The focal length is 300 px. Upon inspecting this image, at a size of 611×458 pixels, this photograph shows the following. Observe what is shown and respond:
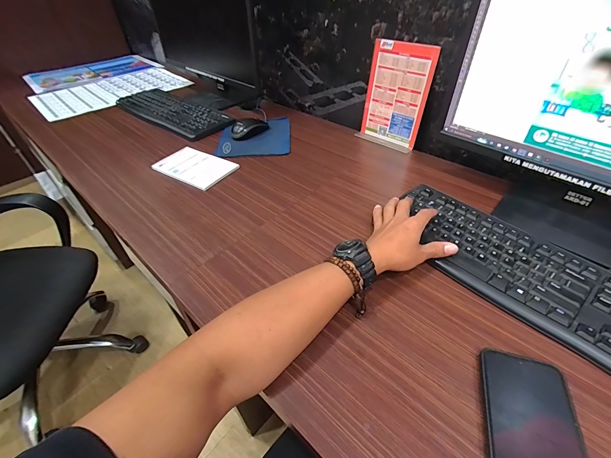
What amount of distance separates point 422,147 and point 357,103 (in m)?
0.210

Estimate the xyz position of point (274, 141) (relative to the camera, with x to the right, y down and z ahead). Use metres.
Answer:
(-0.077, -0.220, 0.748)

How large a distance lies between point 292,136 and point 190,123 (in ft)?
0.974

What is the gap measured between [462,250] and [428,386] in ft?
0.675

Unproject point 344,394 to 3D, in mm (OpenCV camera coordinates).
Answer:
(42, 177, 318)

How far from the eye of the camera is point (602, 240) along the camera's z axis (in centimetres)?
45.4

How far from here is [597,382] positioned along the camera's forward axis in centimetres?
31.5

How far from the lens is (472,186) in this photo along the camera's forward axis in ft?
1.969

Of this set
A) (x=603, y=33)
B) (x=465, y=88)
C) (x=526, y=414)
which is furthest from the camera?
(x=465, y=88)

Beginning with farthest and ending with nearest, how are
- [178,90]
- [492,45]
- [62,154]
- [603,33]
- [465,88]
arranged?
1. [178,90]
2. [62,154]
3. [465,88]
4. [492,45]
5. [603,33]

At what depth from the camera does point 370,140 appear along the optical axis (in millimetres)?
769

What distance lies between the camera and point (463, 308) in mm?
389

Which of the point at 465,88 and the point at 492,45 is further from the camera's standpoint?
the point at 465,88

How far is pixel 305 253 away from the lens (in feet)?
1.568

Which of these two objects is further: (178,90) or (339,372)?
(178,90)

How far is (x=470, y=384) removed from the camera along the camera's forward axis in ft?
1.048

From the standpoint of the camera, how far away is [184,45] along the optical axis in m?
1.100

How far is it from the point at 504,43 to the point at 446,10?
17.3 cm

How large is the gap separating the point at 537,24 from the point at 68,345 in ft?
4.821

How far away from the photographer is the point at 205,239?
1.634 ft

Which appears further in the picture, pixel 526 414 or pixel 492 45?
pixel 492 45

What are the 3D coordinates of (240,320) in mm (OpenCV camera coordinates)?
(-66, 93, 304)

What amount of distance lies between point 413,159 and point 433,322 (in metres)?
0.437
